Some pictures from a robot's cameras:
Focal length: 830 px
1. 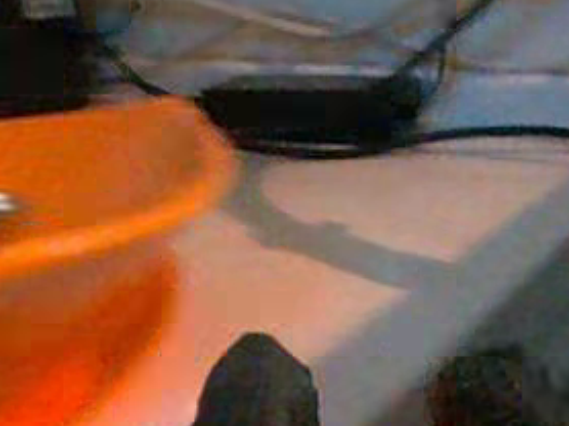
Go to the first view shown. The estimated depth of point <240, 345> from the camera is 0.102 m.
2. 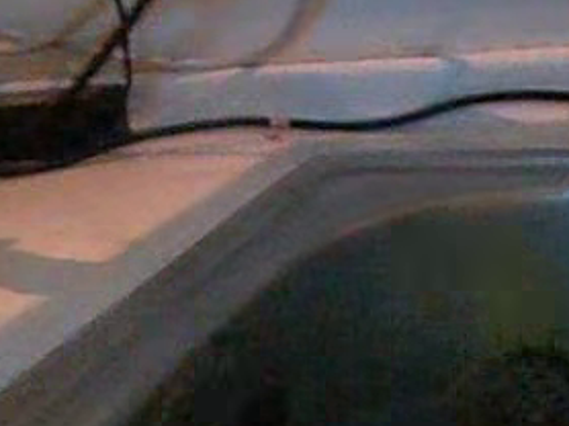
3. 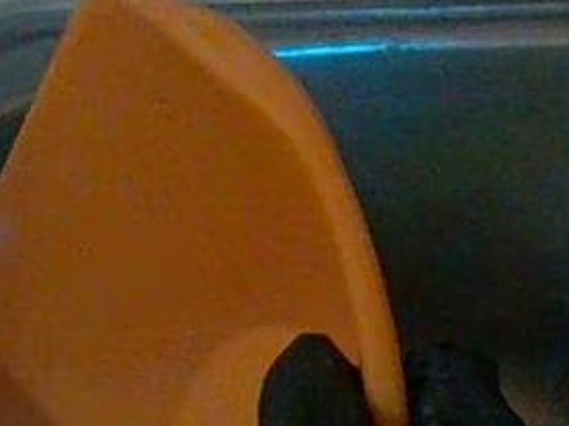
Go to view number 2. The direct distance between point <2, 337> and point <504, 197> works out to 0.203 m.
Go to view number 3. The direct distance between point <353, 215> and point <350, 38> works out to 0.233 m.
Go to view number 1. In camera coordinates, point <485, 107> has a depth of 0.475 m.
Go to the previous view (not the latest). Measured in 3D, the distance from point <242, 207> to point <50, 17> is 0.224 m.
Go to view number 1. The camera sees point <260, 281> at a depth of 0.310 m.
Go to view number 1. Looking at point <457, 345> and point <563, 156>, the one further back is point <563, 156>.
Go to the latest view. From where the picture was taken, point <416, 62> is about 0.314 m away.
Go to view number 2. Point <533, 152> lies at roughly 0.363 m from the camera.
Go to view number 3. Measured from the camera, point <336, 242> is 0.094 m away.
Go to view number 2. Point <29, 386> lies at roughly 0.224 m from the camera.
